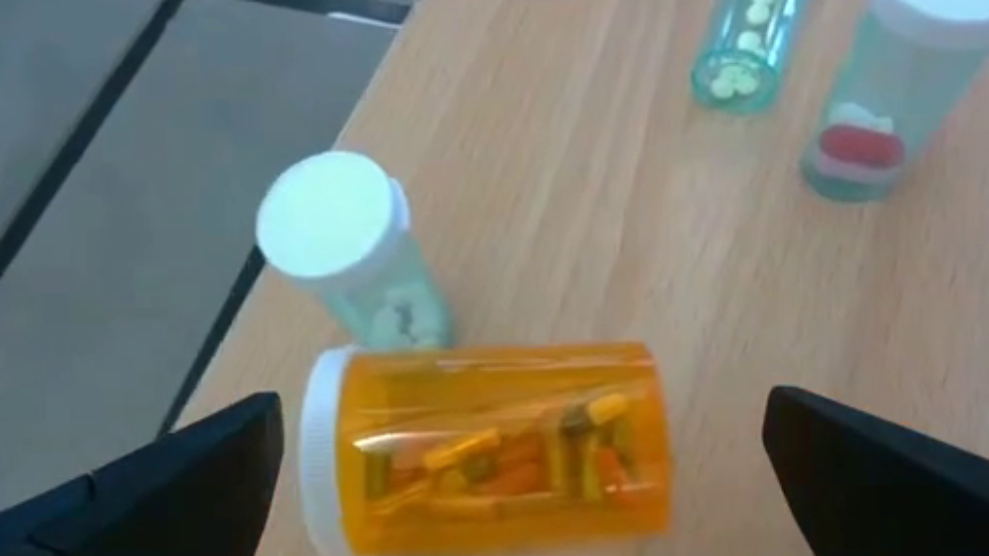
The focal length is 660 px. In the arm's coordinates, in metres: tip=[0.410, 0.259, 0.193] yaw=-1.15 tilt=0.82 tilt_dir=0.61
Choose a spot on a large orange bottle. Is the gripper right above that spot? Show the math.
Large orange bottle: at (494, 448)
Where the gripper would land: (534, 443)
Gap right in the picture ≈ -0.008 m
Gap up in the picture ≈ 0.000 m
Picture right, in the arm's axes = (cos(yaw), sin(yaw)) = (cos(-1.15), sin(-1.15)) = (0.408, -0.913)
Picture up, in the arm's axes = (-sin(yaw), cos(yaw)) = (0.913, 0.408)
Move = gap right × picture right + gap up × picture up = -0.008 × (0.408, -0.913) + 0.000 × (0.913, 0.408) = (-0.003, 0.007) m
New position = tip + move = (0.410, 0.259) + (-0.003, 0.007) = (0.407, 0.266) m
Distance to move = √((-0.003)² + 0.007²) = 0.008 m
Lined up (within 0.02 m)? 0.008 < 0.02, so yes
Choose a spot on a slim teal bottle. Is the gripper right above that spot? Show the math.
Slim teal bottle: at (752, 23)
Where the gripper would land: (534, 443)
Gap right in the picture ≈ 0.064 m
Gap up in the picture ≈ 0.119 m
Picture right, in the arm's axes = (cos(yaw), sin(yaw)) = (cos(-1.15), sin(-1.15)) = (0.408, -0.913)
Picture up, in the arm's axes = (-sin(yaw), cos(yaw)) = (0.913, 0.408)
Move = gap right × picture right + gap up × picture up = 0.064 × (0.408, -0.913) + 0.119 × (0.913, 0.408) = (0.135, -0.010) m
New position = tip + move = (0.410, 0.259) + (0.135, -0.010) = (0.545, 0.249) m
Distance to move = √(0.135² + (-0.010)²) = 0.135 m
Lined up (within 0.02 m)? 0.135 ≥ 0.02, so no
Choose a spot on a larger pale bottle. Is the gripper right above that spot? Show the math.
Larger pale bottle: at (911, 59)
Where the gripper would land: (534, 443)
Gap right in the picture ≈ 0.076 m
Gap up in the picture ≈ 0.065 m
Picture right, in the arm's axes = (cos(yaw), sin(yaw)) = (cos(-1.15), sin(-1.15)) = (0.408, -0.913)
Picture up, in the arm's axes = (-sin(yaw), cos(yaw)) = (0.913, 0.408)
Move = gap right × picture right + gap up × picture up = 0.076 × (0.408, -0.913) + 0.065 × (0.913, 0.408) = (0.090, -0.043) m
New position = tip + move = (0.410, 0.259) + (0.090, -0.043) = (0.500, 0.216) m
Distance to move = √(0.090² + (-0.043)²) = 0.100 m
Lined up (within 0.02 m)? 0.100 ≥ 0.02, so no
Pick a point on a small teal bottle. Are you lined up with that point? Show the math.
Small teal bottle: at (349, 244)
Where the gripper would land: (534, 443)
Gap right in the picture ≈ -0.028 m
Gap up in the picture ≈ 0.029 m
Picture right, in the arm's axes = (cos(yaw), sin(yaw)) = (cos(-1.15), sin(-1.15)) = (0.408, -0.913)
Picture up, in the arm's axes = (-sin(yaw), cos(yaw)) = (0.913, 0.408)
Move = gap right × picture right + gap up × picture up = -0.028 × (0.408, -0.913) + 0.029 × (0.913, 0.408) = (0.015, 0.037) m
New position = tip + move = (0.410, 0.259) + (0.015, 0.037) = (0.425, 0.296) m
Distance to move = √(0.015² + 0.037²) = 0.040 m
Lined up (within 0.02 m)? 0.040 ≥ 0.02, so no
